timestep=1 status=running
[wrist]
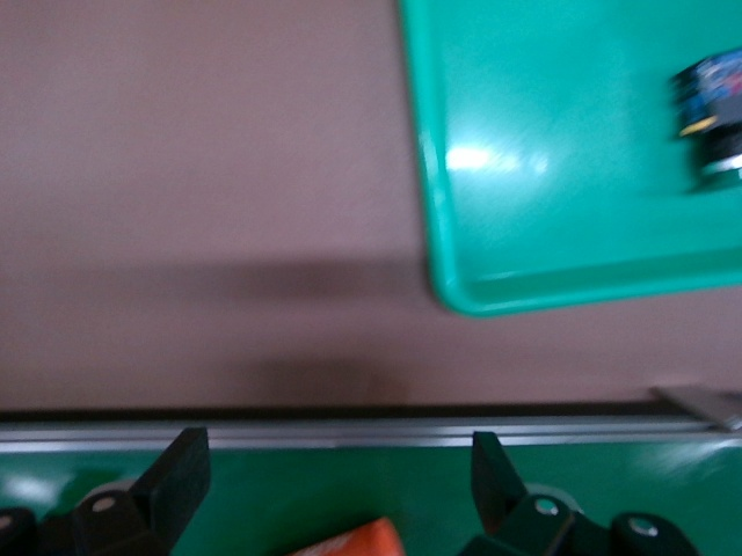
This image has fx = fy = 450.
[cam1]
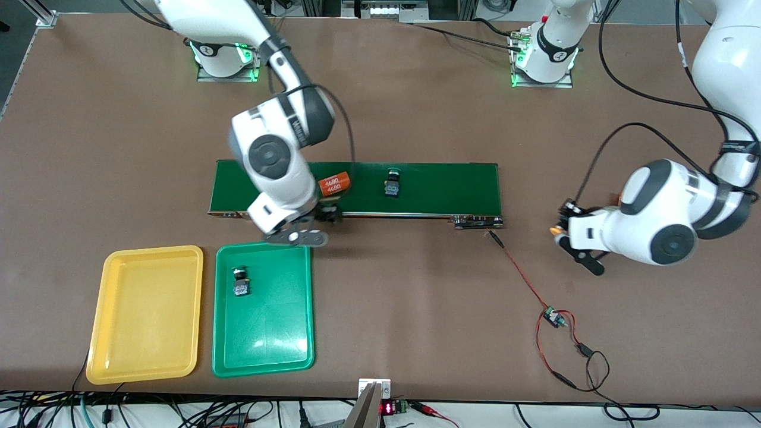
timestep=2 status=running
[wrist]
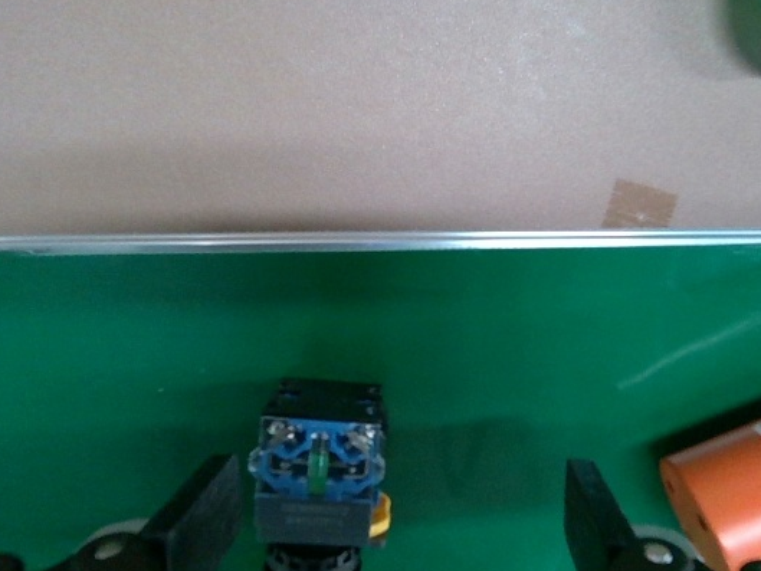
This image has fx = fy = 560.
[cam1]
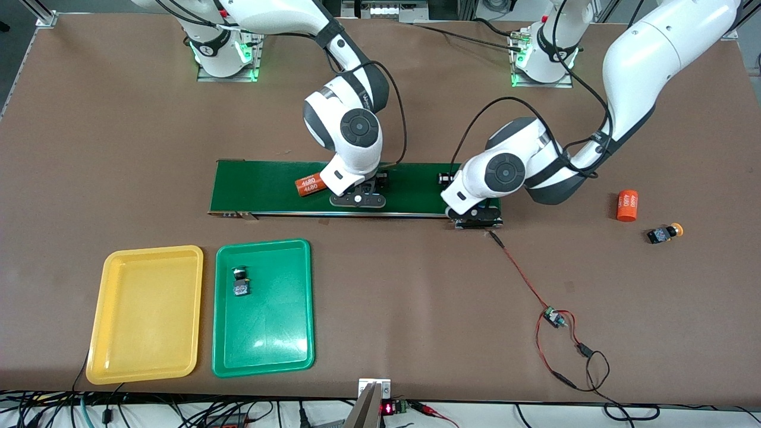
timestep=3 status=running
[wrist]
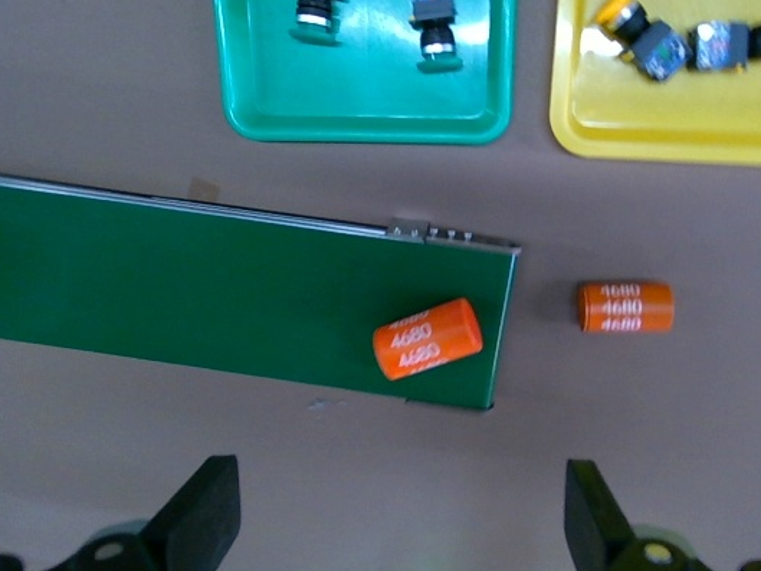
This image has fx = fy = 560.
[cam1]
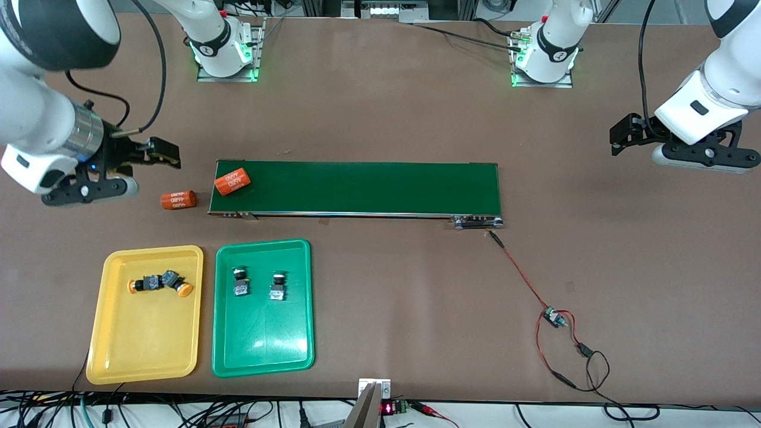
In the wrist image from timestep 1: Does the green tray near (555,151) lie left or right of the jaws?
For alignment with the green tray near (555,151), the direction of travel is right.
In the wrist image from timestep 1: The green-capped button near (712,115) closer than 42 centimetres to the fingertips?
yes
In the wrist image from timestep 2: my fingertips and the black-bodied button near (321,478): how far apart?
Distance from the claw tips to the black-bodied button near (321,478) is estimated at 2.6 centimetres.
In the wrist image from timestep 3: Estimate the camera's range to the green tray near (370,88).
Along the camera's viewing axis, the green tray near (370,88) is 49.8 centimetres out.
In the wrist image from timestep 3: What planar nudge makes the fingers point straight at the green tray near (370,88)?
Aiming the tool tip at the green tray near (370,88) without moving forward requires 5.2 centimetres left and 18.3 centimetres up.
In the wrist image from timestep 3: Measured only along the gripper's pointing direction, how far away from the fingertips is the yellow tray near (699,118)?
Projected onto the approach axis, the distance from the fingertips to the yellow tray near (699,118) comes to 34.1 centimetres.
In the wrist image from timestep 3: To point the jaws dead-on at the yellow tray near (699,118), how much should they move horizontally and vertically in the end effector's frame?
Getting the TCP in line with the yellow tray near (699,118) takes 23.9 centimetres right and 15.5 centimetres up.
